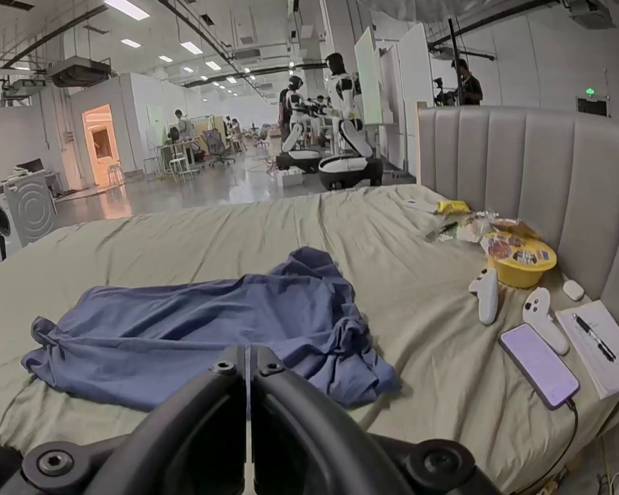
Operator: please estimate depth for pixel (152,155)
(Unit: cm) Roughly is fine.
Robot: 613 cm.
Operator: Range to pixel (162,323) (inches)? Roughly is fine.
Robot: Depth: 18 in.
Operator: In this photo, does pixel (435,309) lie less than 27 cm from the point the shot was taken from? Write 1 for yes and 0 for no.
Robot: 0
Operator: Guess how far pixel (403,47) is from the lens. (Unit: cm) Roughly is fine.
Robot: Approximately 264 cm.
